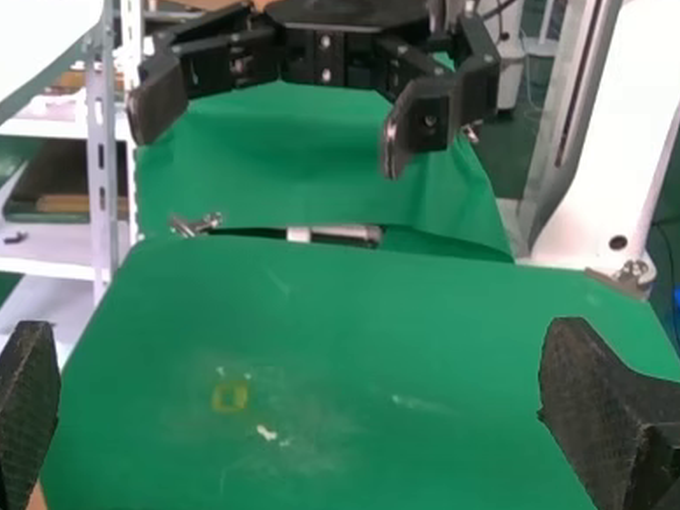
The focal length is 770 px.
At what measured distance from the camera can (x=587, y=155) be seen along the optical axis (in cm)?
188.0

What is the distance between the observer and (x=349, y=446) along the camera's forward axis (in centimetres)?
64.3

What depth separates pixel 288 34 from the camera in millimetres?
344

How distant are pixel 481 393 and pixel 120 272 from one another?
40.5 centimetres

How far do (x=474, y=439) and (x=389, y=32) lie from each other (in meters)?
0.424

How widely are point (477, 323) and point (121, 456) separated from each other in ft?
1.310

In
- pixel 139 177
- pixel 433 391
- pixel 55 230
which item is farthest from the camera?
pixel 55 230

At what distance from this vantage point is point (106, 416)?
2.086 feet

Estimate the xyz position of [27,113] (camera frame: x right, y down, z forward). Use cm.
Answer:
(-62.8, -28.5, 147.6)

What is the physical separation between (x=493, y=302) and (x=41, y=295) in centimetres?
128.6

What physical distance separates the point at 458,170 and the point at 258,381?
79.3 cm

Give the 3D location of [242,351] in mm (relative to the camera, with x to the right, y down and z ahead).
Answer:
(-96, 94, 733)

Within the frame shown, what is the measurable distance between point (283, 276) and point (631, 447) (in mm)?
739

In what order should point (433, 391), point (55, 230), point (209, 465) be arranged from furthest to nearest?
point (55, 230), point (433, 391), point (209, 465)

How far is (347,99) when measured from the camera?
1449 millimetres

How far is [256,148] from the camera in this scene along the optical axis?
1.406m

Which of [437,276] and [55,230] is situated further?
[55,230]

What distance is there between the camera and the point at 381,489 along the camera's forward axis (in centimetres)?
60.5

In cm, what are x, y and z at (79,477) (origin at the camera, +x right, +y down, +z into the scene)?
(-20.6, 17.6, 57.4)

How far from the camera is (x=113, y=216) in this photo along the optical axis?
0.799 m

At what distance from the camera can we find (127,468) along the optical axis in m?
0.588

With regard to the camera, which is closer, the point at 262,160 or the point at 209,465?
the point at 209,465
